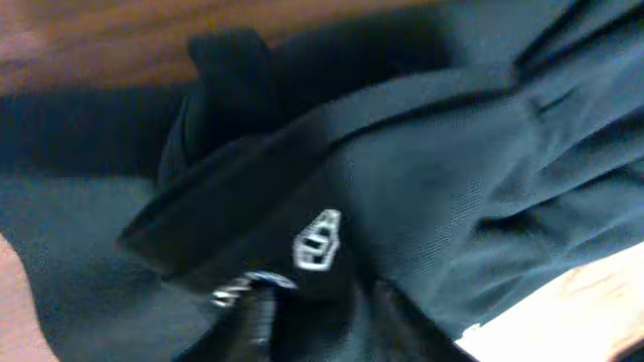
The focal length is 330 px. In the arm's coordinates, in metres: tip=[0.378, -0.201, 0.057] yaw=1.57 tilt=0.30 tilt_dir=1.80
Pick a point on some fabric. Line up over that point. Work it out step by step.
Fabric: at (484, 190)
Going straight down, the gripper lands at: (321, 297)
Offset right in the picture ≈ 0.073 m
Offset up in the picture ≈ 0.017 m
Picture right, in the arm's axes = (cos(yaw), sin(yaw)) = (cos(1.57), sin(1.57)) = (0.001, 1.000)
Picture up, in the arm's axes = (-sin(yaw), cos(yaw)) = (-1.000, 0.001)
Move = offset right · picture right + offset up · picture up = 0.073 · (0.001, 1.000) + 0.017 · (-1.000, 0.001) = (-0.017, 0.073) m
New position = tip + move = (0.378, -0.201) + (-0.017, 0.073) = (0.361, -0.128) m
Distance to move = √((-0.017)² + 0.073²) = 0.075 m
Lined up already (within 0.02 m)? 0.075 ≥ 0.02, so no
